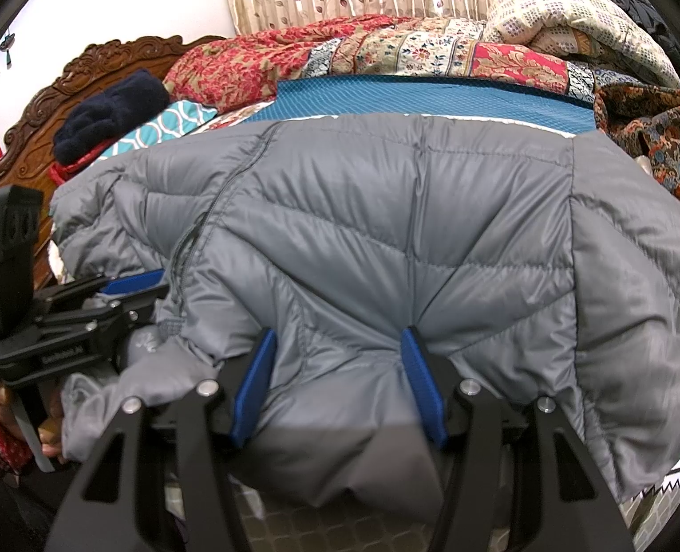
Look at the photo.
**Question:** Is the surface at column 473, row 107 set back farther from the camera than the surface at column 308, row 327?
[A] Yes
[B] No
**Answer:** [A]

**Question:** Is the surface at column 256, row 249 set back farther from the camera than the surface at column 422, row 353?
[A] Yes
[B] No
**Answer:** [A]

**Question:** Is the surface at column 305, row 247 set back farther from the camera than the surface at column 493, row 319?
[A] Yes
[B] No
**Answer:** [A]

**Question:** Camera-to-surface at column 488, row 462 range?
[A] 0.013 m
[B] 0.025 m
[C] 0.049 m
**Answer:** [C]

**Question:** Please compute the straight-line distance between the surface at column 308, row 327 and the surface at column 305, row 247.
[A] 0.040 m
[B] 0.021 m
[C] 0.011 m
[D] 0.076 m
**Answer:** [A]

